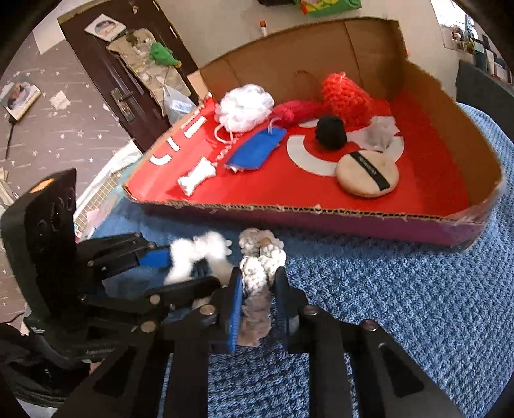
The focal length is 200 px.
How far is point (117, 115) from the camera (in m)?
0.826
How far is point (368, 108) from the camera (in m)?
0.167
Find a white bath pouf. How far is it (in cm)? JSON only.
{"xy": [243, 107], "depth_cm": 26.4}
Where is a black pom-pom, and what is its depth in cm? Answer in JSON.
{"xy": [331, 131], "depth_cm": 16.3}
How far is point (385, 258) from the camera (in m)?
0.104
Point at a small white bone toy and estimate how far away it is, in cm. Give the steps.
Pixel: (196, 177)
Opposite edges: (181, 188), (212, 163)
Apparent size = √((212 − 181)² + (188 − 163)²) = 40 px
Physical size ≈ 4.8 cm
Depth = focal length × physical size / apparent size = 200 × 4.8 / 40 = 24.0 cm
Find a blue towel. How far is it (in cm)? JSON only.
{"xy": [401, 305], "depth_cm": 8.3}
